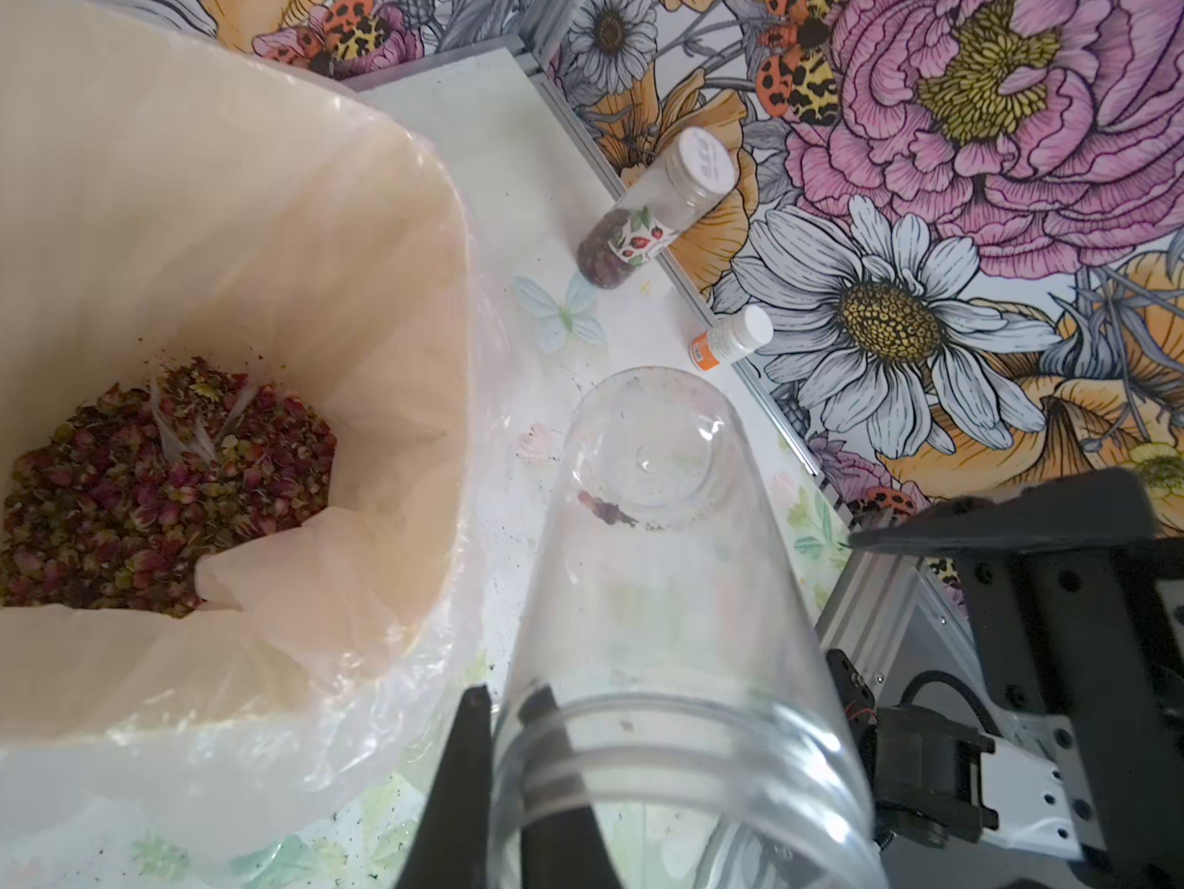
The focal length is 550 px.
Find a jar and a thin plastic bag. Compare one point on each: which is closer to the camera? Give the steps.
Jar: pixel (687, 181), depth ≈ 48.1 cm
Thin plastic bag: pixel (44, 198), depth ≈ 23.0 cm
Compare the depths: 23.0 < 48.1
Answer: thin plastic bag
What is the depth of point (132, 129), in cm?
21.7
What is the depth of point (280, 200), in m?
0.253
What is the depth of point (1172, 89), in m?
0.403
